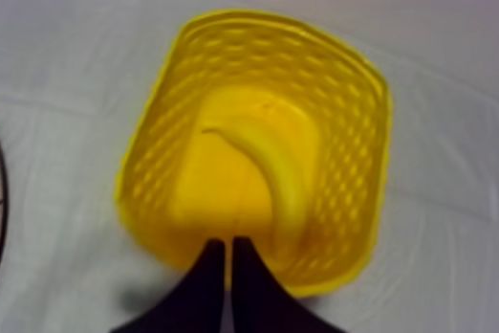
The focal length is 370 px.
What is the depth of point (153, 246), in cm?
22.6
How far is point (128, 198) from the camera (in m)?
0.24
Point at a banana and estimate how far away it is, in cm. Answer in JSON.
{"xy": [270, 166], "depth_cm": 35.4}
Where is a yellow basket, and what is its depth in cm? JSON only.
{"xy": [361, 125], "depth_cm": 31.0}
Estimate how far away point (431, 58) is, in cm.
42.2
